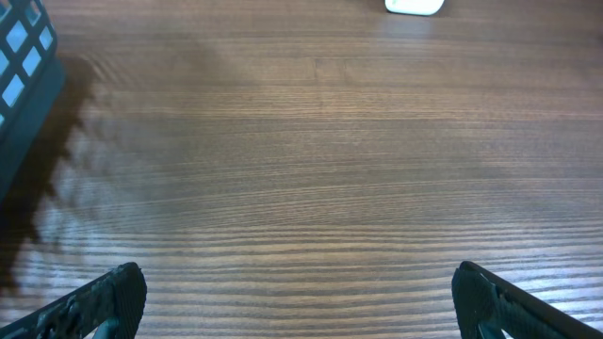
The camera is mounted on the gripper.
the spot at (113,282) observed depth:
3.2 in.
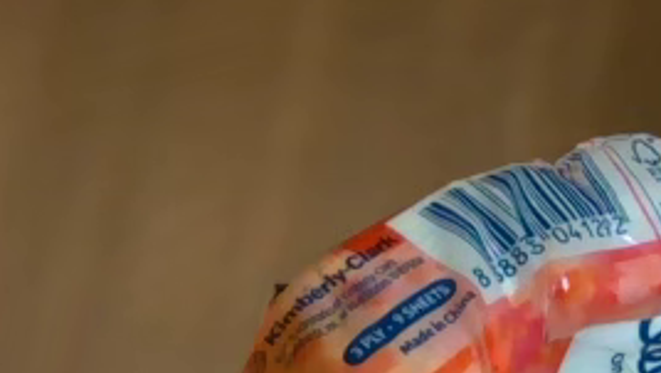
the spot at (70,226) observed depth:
11.5 in.
